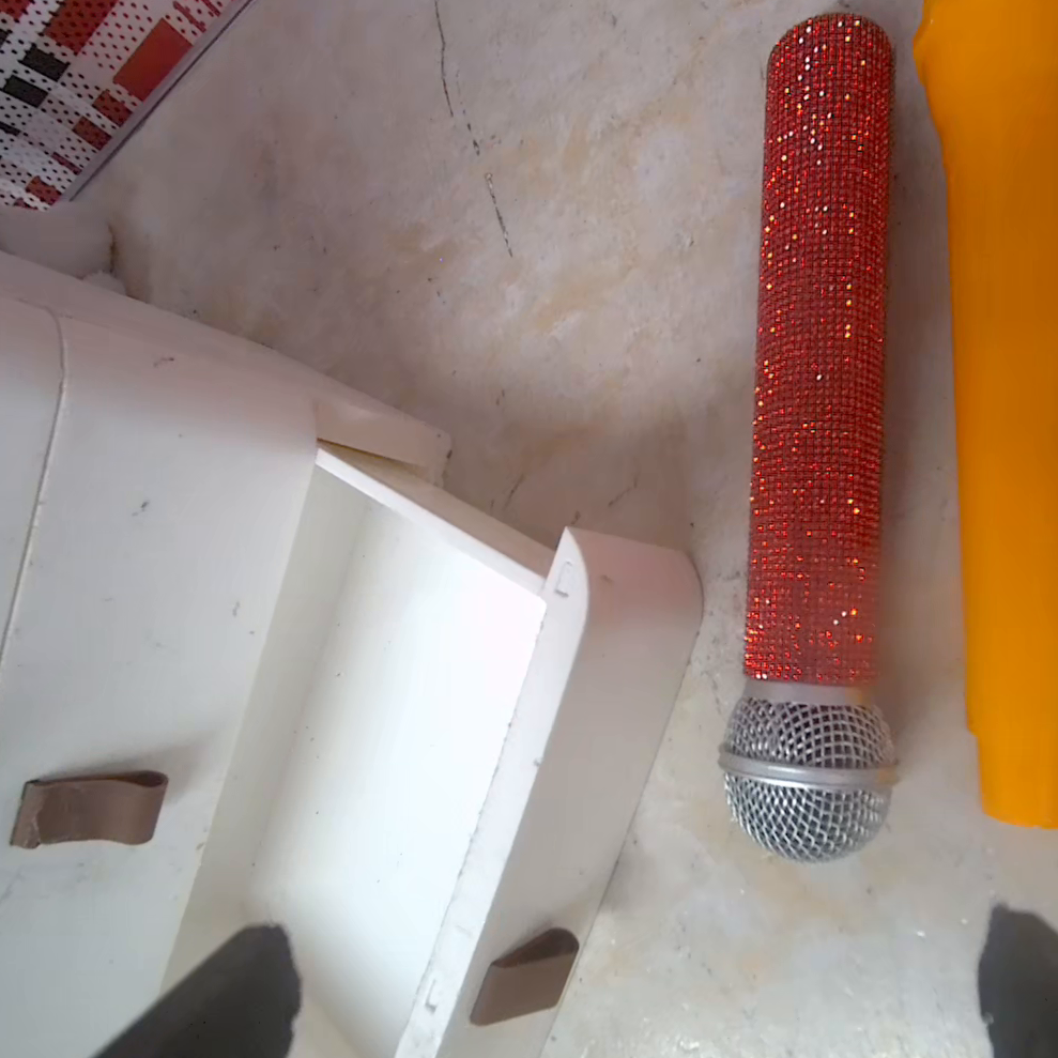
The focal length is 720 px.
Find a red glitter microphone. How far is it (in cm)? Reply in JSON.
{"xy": [811, 742], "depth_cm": 19.4}
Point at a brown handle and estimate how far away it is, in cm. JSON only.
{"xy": [105, 806], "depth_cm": 21.4}
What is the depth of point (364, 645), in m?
0.334
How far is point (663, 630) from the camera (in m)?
0.237
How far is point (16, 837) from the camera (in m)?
0.201
